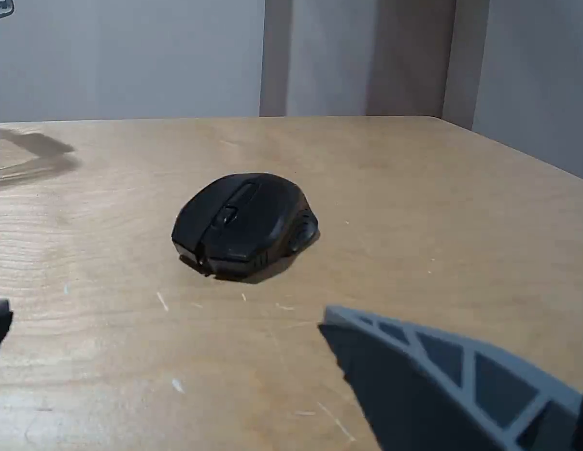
Weighing the mouse at 244,229 against the surface at 391,434 for camera distance, the nearer is the surface at 391,434.
The surface at 222,324 is at a depth of 8.7 inches.
The actual distance between the surface at 323,238 and the mouse at 244,229 is close to 2.9 inches.
The segment joining the surface at 213,76 and the surface at 222,324 has a length of 50.3 inches.
Comparing the surface at 323,238 with the surface at 383,139, the nearer to the camera is the surface at 323,238.
Comparing how far the surface at 213,76 and the surface at 69,198 are from the camera, the nearer is the surface at 69,198.
